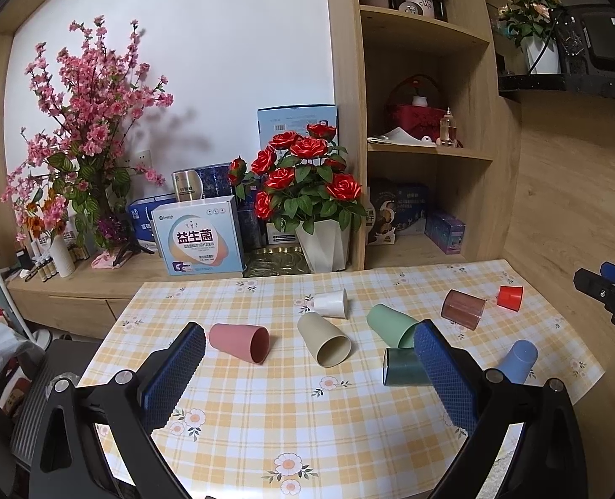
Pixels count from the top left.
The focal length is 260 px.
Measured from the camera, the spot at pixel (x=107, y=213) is 33.9 inches away.
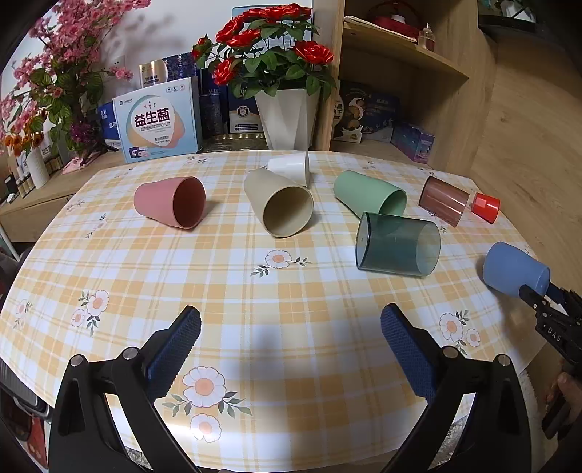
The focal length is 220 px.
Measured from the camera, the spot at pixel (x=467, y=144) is 19.7 inches away.
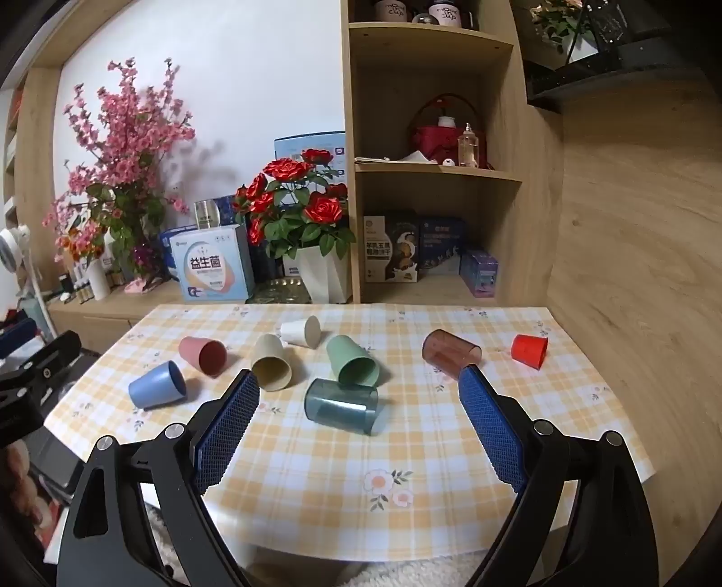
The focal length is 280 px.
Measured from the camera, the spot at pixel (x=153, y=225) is 40.0 inches away.
